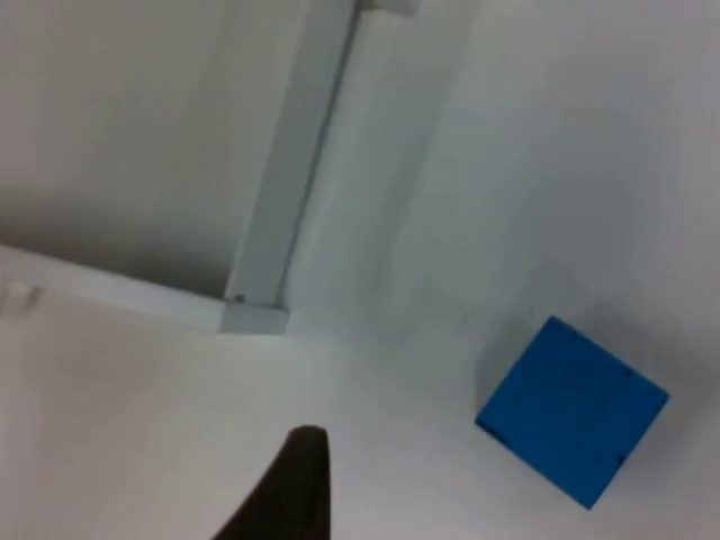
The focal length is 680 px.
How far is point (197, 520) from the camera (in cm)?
30.4
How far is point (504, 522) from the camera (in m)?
0.282
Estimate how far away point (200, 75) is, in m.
0.361
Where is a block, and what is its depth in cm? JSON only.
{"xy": [570, 411], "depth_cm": 24.7}
